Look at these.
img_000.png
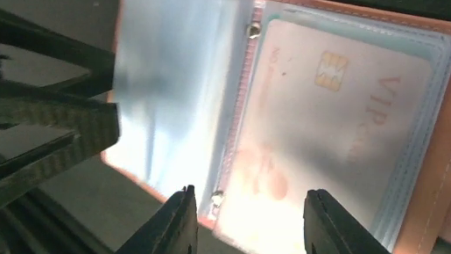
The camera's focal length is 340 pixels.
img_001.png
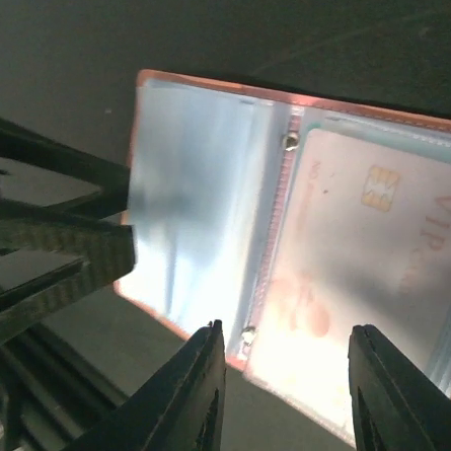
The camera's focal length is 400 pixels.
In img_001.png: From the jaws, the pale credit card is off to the right as seen in the photo.
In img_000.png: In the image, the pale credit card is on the right.
